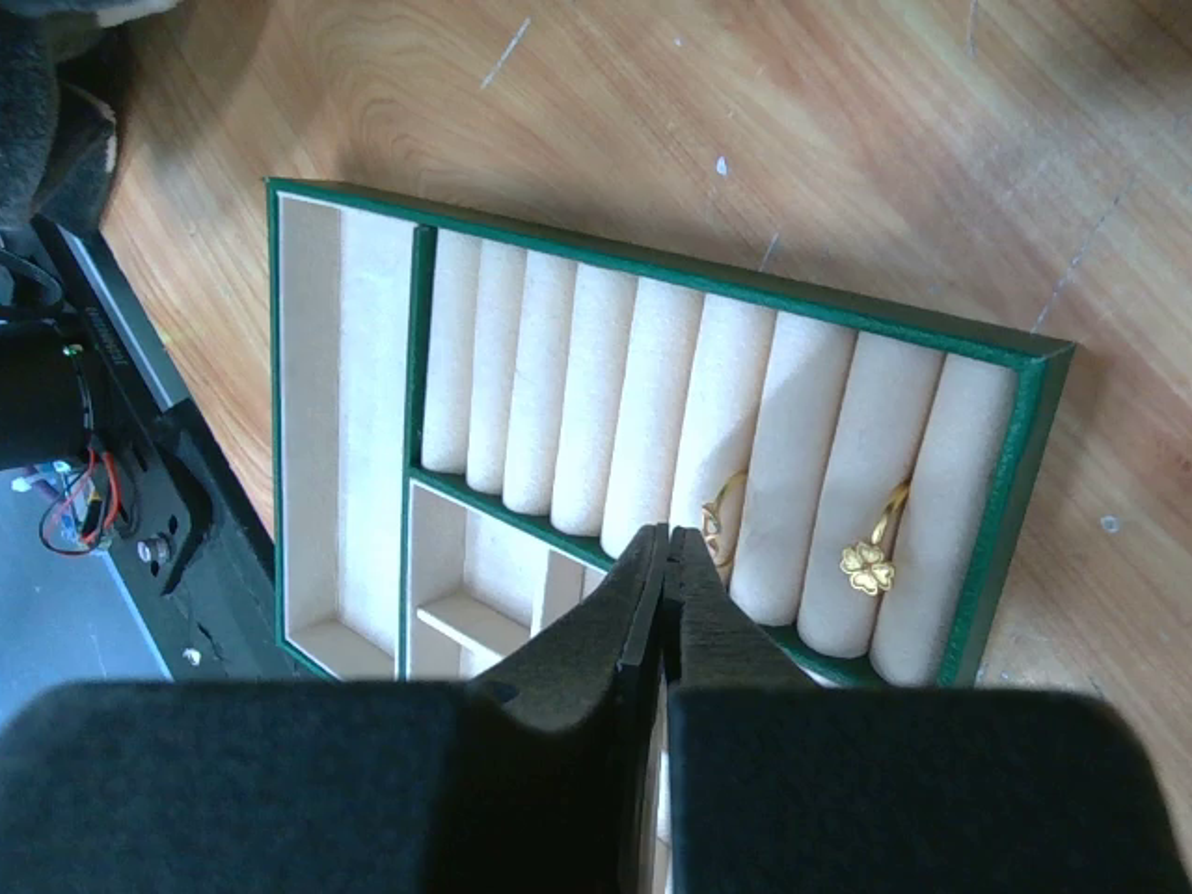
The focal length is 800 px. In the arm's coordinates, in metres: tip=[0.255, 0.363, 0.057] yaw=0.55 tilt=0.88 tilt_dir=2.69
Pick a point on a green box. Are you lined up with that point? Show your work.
Green box: pixel (1036, 354)
Spot straight below the gripper: (725, 524)
Gap right in the image ≈ 0.059 m
Gap up in the image ≈ 0.038 m
Image right, in the arm's axes = (cos(yaw), sin(yaw)) = (cos(0.55), sin(0.55)) = (0.853, 0.523)
Image up, in the arm's axes = (-sin(yaw), cos(yaw)) = (-0.523, 0.853)
Move = gap right · image right + gap up · image up = 0.059 · (0.853, 0.523) + 0.038 · (-0.523, 0.853) = (0.030, 0.063) m
Goal = tip + move = (0.255, 0.363) + (0.030, 0.063) = (0.285, 0.426) m
Length of the move = √(0.030² + 0.063²) = 0.070 m
Lined up (within 0.02 m)? 0.070 ≥ 0.02, so no
